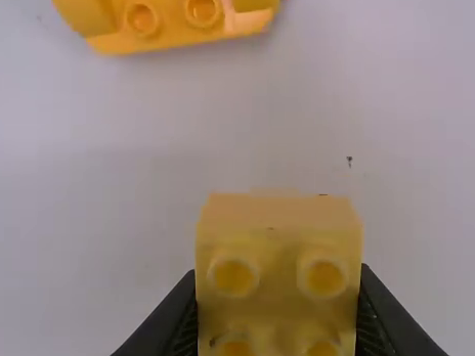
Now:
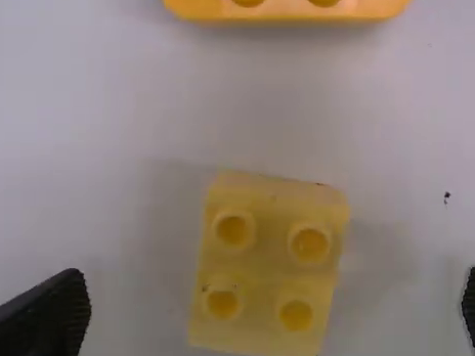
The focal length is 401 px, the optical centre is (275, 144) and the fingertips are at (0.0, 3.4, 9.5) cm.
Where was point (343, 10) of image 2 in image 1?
[222, 31]
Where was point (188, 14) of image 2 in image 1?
[111, 52]
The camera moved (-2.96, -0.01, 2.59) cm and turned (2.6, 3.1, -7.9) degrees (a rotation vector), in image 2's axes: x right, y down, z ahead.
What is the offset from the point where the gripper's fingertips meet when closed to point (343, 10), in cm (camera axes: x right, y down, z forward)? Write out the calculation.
Same point in image 1: (222, 31)
Lens distortion: small
Without the rotation = (222, 31) rotated by (-2.6, -3.1, 7.9) degrees = (215, 42)
Disparity in x = 215 - 343 = -128 px
Pixels from centre = 215 - 275 = -60 px
Depth = (focal length * move right - pixels from centre * move ahead) / disparity = (401 * (-2.96) - (-60) * 2.59) / (-128) = (-1186.96 - (-155.4)) / (-128) = -1031.56 / (-128) = 8.1 cm
Right of the camera = (x - centre x) * depth / focal length = (343 - 275) * 8.1 / 401 = 1.4 cm
Down from the camera = (y - centre y) * depth / focal length = (10 - 144) * 8.1 / 401 = -2.7 cm
Offset = (right, down, depth) - fingertips = (1.4, -2.7, 8.1) - (0.0, 3.4, 9.5) = (1.4, -6.1, -1.4) cm
Between the fingers? no
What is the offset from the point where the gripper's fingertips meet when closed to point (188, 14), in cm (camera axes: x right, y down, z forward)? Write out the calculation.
Same point in image 1: (111, 52)
Lens distortion: small
Without the rotation = (111, 52) rotated by (-2.6, -3.1, 7.9) degrees = (100, 46)
Disparity in x = 100 - 188 = -88 px
Pixels from centre = 100 - 275 = -175 px
Depth = (focal length * move right - pixels from centre * move ahead) / disparity = (401 * (-2.96) - (-175) * 2.59) / (-88) = (-1186.96 - (-453.25)) / (-88) = -733.71 / (-88) = 8.3 cm
Right of the camera = (x - centre x) * depth / focal length = (188 - 275) * 8.3 / 401 = -1.8 cm
Down from the camera = (y - centre y) * depth / focal length = (14 - 144) * 8.3 / 401 = -2.7 cm
Offset = (right, down, depth) - fingertips = (-1.8, -2.7, 8.3) - (0.0, 3.4, 9.5) = (-1.8, -6.1, -1.2) cm
Between the fingers? no
